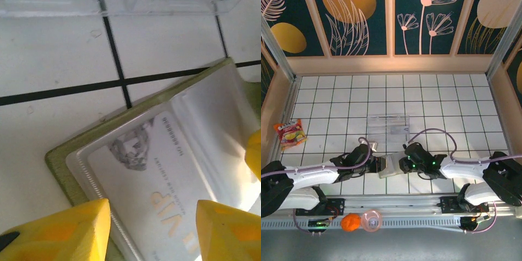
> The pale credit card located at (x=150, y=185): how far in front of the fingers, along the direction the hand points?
It's 2.6 cm.
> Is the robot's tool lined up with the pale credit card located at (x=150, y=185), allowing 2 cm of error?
yes
